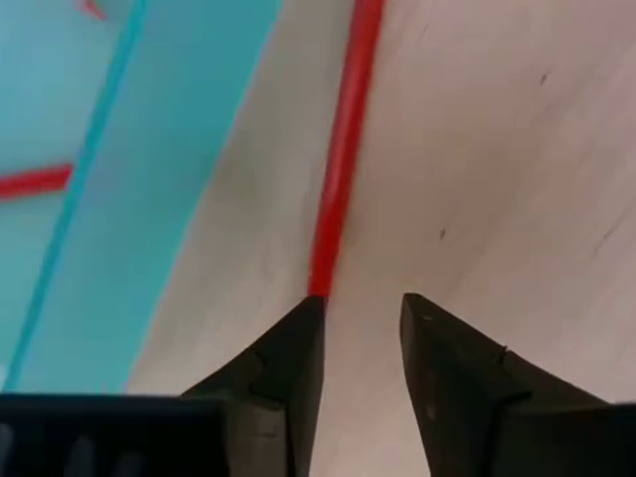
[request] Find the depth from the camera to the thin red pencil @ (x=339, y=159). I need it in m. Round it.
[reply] about 0.12 meters
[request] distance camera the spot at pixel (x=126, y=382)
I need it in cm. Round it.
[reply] about 15 centimeters
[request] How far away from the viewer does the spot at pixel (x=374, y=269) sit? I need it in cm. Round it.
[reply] about 13 centimeters
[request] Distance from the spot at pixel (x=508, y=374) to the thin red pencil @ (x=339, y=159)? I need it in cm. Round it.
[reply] about 7 centimeters
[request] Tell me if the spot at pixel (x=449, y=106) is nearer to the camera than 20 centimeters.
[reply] yes
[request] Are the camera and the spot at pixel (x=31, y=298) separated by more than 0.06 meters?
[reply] yes
